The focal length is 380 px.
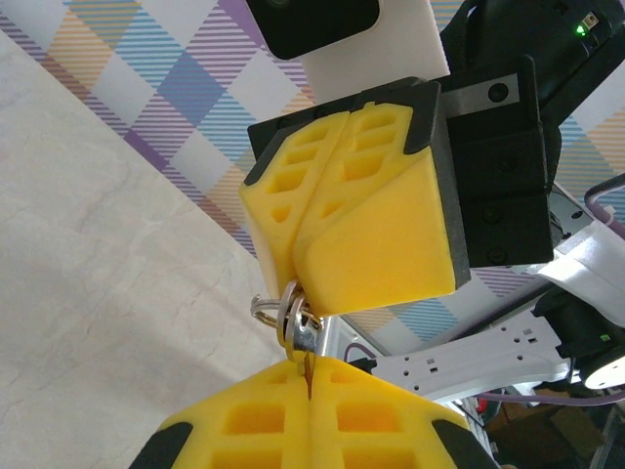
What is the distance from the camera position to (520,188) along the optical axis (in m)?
0.123

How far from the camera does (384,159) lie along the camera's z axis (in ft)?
0.274

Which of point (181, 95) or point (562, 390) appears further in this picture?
point (181, 95)

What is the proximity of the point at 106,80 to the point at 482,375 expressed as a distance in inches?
28.02

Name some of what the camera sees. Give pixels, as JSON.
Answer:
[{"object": "key ring", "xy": [269, 307]}]

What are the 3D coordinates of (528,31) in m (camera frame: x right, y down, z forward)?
(0.095, -0.088, 0.163)

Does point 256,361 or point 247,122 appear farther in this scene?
point 247,122

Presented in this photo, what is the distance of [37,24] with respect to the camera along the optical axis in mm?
626

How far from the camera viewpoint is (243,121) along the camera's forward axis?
25.50 inches

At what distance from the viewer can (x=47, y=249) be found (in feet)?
1.362

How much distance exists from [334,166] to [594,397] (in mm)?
446

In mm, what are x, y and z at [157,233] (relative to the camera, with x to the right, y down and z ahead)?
(-215, -4, 552)

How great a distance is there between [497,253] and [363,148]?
0.219 feet

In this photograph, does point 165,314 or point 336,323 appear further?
point 336,323

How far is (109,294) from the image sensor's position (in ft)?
1.434

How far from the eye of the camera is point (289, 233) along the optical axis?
0.255 ft

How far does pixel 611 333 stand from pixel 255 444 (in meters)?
0.418

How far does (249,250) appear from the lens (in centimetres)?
74.8
